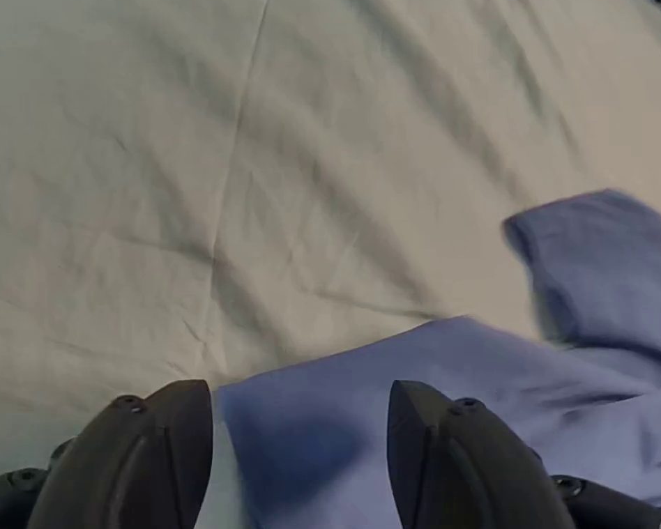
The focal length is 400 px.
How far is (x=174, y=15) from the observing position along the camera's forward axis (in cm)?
19.9

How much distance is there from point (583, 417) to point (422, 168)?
160 millimetres

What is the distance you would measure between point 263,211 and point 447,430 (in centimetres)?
11.8

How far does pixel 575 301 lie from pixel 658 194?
0.605 feet

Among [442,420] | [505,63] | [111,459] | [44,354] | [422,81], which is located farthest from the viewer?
[505,63]

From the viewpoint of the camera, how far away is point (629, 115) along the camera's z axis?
29.9 centimetres

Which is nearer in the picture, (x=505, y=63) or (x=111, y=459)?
(x=111, y=459)

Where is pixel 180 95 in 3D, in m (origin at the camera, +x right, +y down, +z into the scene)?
(-0.077, -0.085, 0.180)

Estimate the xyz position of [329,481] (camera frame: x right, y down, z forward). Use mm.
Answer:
(0, 80, 133)

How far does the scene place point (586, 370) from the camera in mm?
178

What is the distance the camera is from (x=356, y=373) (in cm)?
15.0

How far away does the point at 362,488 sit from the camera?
137 mm

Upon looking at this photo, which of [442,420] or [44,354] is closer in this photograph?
[442,420]

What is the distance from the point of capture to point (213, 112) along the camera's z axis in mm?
180

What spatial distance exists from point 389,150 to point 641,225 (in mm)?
203

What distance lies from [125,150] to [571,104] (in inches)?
12.76

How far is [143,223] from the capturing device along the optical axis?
0.153 meters

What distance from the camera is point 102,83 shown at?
0.170 metres

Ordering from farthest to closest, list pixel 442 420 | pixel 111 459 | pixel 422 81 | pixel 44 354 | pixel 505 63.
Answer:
pixel 505 63
pixel 422 81
pixel 44 354
pixel 442 420
pixel 111 459

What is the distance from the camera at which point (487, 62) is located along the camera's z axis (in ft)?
0.842

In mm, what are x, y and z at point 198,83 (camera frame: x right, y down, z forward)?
(-69, -94, 185)

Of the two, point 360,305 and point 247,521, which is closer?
point 247,521

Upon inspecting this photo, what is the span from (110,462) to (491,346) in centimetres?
15.2
